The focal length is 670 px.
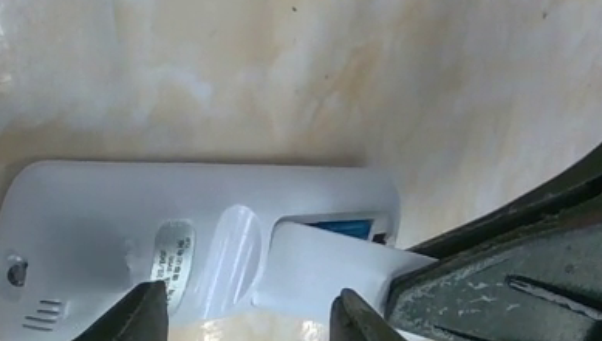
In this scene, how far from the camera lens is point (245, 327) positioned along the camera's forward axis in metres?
0.225

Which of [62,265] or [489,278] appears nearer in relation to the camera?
[62,265]

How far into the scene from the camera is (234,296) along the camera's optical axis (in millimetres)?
177

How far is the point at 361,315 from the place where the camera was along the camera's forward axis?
0.399ft

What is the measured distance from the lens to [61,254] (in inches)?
5.62

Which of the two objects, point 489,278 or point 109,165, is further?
point 489,278

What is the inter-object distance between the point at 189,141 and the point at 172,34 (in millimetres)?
30

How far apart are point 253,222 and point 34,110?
0.206ft

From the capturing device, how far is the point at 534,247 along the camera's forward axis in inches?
7.52

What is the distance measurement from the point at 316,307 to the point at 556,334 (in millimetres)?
73

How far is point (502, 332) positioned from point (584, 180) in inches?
2.03

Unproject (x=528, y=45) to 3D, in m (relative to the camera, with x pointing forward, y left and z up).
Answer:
(0.309, -0.099, 0.054)

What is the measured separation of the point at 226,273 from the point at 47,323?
0.047m

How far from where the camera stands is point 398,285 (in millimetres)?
193

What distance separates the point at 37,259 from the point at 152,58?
0.177 ft

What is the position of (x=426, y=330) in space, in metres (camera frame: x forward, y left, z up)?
(0.196, -0.036, -0.047)

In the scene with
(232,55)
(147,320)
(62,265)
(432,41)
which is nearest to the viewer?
(147,320)

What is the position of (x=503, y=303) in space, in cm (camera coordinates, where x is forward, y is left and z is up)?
(19.6, -5.8, -3.9)

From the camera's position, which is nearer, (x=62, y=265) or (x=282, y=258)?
(x=62, y=265)

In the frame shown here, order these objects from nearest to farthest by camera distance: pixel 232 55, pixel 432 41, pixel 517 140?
pixel 232 55
pixel 432 41
pixel 517 140

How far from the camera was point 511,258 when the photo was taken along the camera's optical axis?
0.630 ft

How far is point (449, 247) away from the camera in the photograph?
0.676 ft

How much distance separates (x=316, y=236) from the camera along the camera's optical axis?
0.187 metres
